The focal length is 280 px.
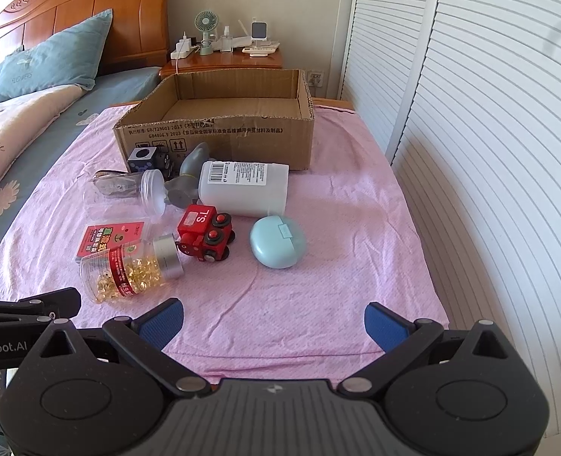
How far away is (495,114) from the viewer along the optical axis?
1.076 ft

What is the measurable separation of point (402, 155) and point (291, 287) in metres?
0.593

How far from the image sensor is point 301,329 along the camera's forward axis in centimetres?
21.9

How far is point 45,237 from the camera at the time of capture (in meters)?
0.267

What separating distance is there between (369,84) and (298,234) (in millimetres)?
935

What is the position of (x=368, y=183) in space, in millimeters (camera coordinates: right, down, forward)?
(113, -58, 350)

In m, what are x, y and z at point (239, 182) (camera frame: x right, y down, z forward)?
(-0.037, -0.042, 0.252)

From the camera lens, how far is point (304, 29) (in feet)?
3.676

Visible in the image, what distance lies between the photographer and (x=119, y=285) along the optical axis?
20.2cm

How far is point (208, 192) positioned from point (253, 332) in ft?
0.431

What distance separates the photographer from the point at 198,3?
3.153 feet

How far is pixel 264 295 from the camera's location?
24.0 cm

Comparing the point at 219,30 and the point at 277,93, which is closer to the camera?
the point at 277,93

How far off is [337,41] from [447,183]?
1.062m

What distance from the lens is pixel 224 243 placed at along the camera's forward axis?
0.258 meters

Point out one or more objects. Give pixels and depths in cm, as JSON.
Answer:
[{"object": "open cardboard box", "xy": [223, 140], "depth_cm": 31.6}, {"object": "white bottle", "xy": [243, 189], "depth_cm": 25.3}, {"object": "pale blue case", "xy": [277, 242], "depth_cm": 25.4}, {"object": "pink cloth", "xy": [322, 213], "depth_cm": 31.4}, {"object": "red toy train", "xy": [205, 231], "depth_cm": 25.3}]

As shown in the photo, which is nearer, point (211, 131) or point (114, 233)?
point (114, 233)

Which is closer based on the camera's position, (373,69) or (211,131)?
(211,131)
